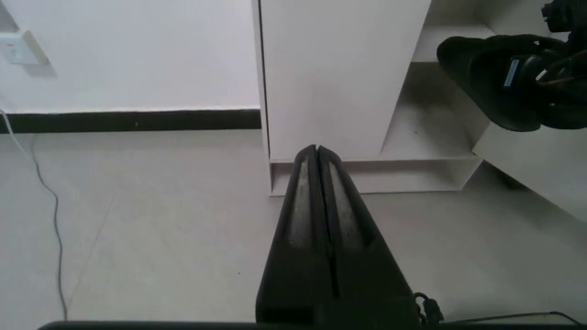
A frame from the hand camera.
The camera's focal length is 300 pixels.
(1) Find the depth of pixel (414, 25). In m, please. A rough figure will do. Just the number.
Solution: 0.48
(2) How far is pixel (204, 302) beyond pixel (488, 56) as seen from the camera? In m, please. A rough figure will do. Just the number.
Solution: 0.21
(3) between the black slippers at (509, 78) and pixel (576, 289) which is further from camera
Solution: pixel (576, 289)
